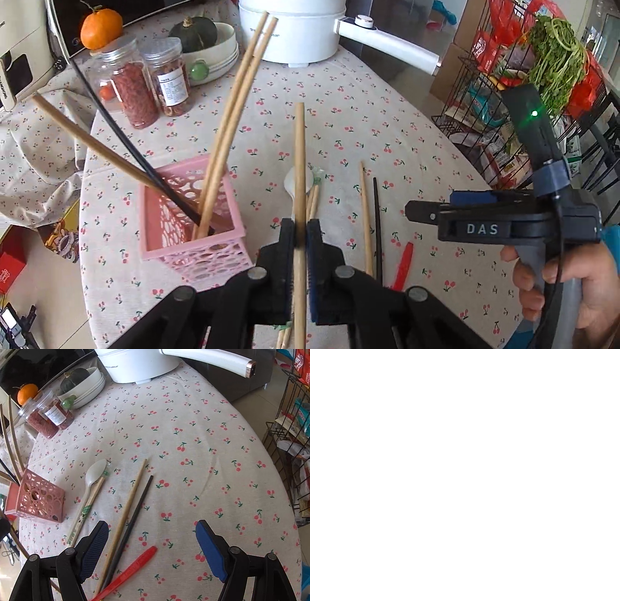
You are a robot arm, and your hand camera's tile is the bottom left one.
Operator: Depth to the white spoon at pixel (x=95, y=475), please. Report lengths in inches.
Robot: Approx. 8.4 inches.
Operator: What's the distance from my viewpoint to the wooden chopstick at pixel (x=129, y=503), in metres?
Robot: Approx. 0.186 metres.
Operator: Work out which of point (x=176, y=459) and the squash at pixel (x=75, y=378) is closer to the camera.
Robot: Point (x=176, y=459).
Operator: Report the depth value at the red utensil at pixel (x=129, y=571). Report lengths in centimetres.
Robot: Approx. 14.4 centimetres.
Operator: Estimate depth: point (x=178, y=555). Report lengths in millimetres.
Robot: Approx. 144 millimetres.
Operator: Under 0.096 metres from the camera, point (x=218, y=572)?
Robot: Yes.
